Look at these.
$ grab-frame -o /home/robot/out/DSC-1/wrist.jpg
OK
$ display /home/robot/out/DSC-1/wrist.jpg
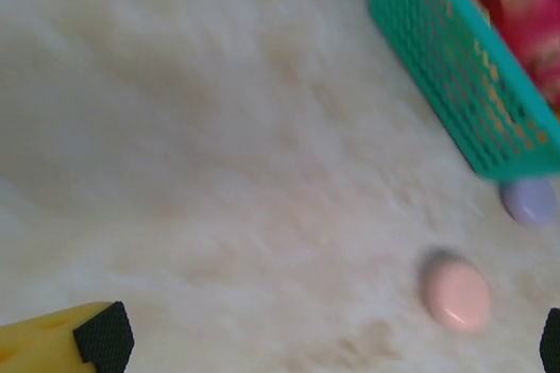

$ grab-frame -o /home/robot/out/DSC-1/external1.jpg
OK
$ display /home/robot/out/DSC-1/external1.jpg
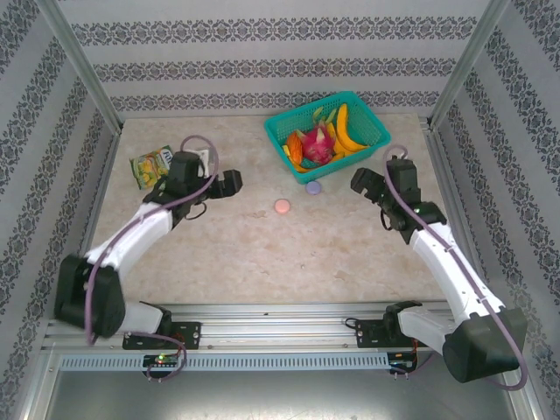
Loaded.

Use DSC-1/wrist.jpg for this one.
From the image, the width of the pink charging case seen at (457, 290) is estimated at 49 millimetres.
